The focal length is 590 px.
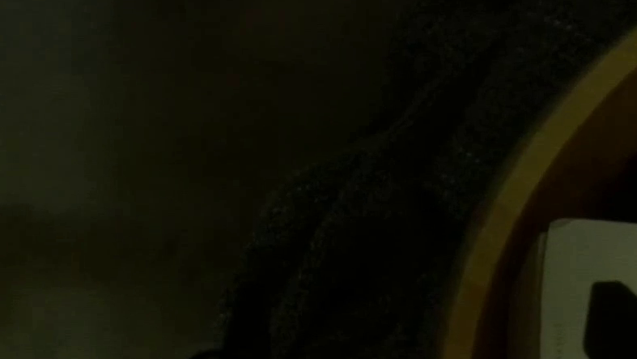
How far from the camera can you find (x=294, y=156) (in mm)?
345

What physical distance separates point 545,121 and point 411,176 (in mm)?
89

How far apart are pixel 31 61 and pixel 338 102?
0.195 metres

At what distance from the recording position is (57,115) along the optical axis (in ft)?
1.216

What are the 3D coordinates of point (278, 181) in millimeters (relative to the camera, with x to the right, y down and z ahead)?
(-23, 1, 343)

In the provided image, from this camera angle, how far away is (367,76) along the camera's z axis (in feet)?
1.132

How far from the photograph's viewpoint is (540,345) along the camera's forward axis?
0.196 m

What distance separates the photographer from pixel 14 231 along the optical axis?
363mm

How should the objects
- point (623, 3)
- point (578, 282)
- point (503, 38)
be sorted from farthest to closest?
point (503, 38) > point (623, 3) > point (578, 282)

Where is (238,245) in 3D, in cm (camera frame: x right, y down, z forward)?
(-4.6, 3.8, 34.2)

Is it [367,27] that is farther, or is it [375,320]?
[367,27]

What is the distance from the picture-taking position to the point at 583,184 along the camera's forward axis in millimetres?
228

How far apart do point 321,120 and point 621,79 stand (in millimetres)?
202

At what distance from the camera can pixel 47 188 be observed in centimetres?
36.5

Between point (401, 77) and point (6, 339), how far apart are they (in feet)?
0.915

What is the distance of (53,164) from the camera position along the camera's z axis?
366mm

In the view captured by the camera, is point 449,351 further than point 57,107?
No

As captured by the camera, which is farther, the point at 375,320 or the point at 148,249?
the point at 148,249

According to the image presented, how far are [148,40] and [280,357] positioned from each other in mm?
220

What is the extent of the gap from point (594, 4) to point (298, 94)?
169 mm

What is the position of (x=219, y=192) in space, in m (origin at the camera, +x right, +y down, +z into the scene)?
(-0.058, 0.008, 0.348)

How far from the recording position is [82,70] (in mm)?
373

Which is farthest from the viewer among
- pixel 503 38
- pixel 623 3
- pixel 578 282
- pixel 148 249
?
pixel 148 249
